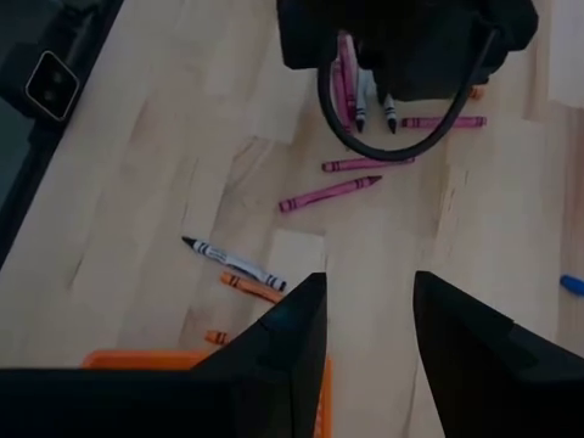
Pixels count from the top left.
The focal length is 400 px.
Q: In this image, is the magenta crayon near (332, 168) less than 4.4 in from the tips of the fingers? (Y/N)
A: N
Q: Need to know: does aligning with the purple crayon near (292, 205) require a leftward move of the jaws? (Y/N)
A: Y
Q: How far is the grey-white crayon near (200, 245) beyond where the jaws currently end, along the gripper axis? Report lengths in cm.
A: 19.4 cm from the fingertips.
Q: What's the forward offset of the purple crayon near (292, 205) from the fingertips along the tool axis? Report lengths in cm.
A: 21.9 cm more.
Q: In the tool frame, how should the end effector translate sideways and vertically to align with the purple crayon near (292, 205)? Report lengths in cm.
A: To center the purple crayon near (292, 205) on the tool axis, the gripper moves 4.1 cm left and 4.8 cm down.
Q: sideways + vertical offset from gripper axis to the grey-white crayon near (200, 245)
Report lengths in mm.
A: Shift 114 mm left and 74 mm down.
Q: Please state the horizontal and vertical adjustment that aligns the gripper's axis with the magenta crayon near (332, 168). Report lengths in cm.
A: Move the gripper 0.8 cm left and 2.3 cm down.
